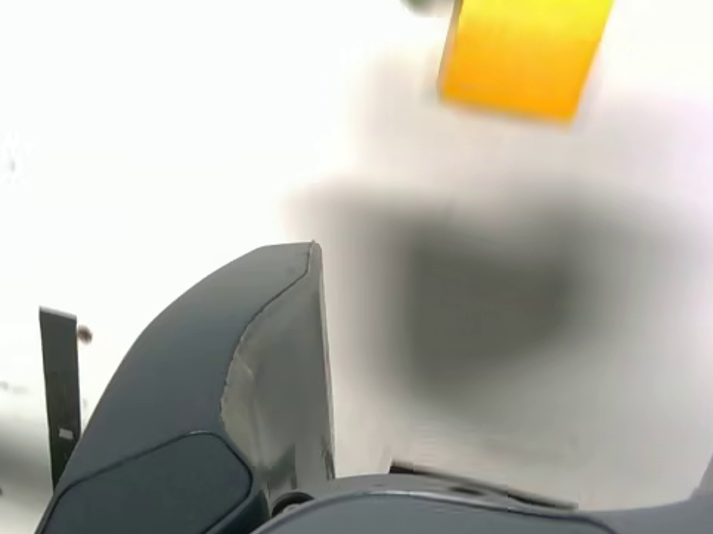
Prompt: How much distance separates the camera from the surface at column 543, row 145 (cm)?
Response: 22.3

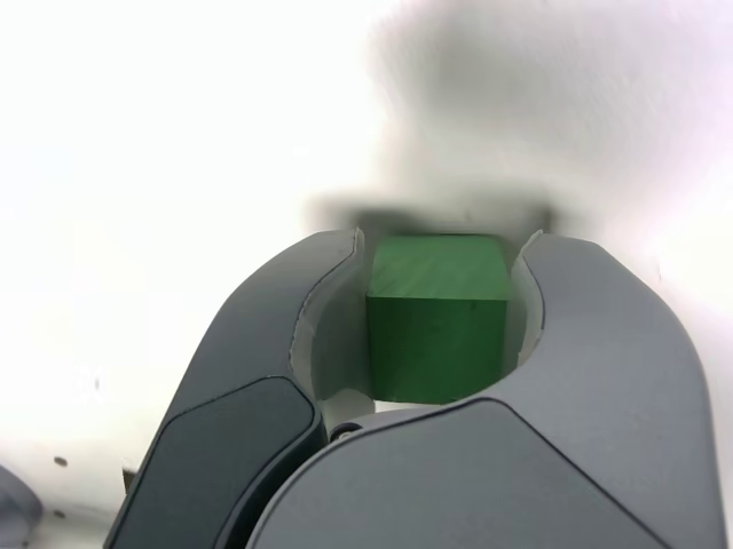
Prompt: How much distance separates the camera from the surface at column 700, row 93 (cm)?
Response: 12.5

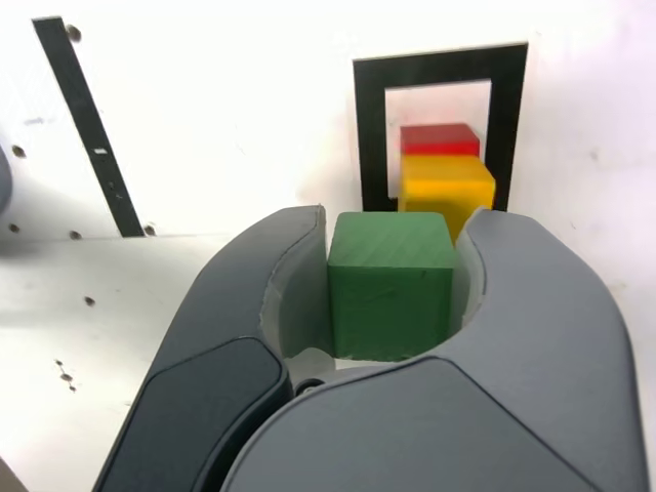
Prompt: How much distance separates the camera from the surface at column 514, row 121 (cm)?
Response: 24.1

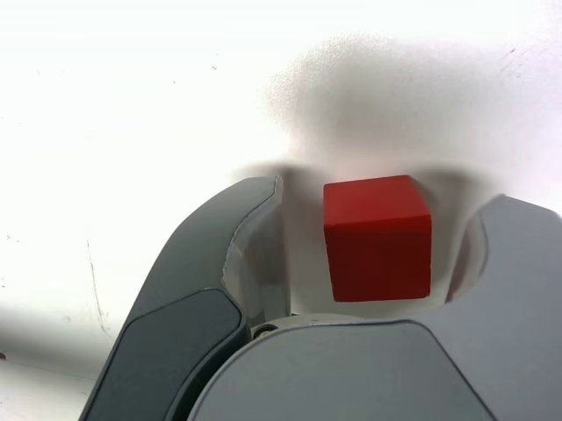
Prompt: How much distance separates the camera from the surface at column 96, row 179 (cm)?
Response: 18.0

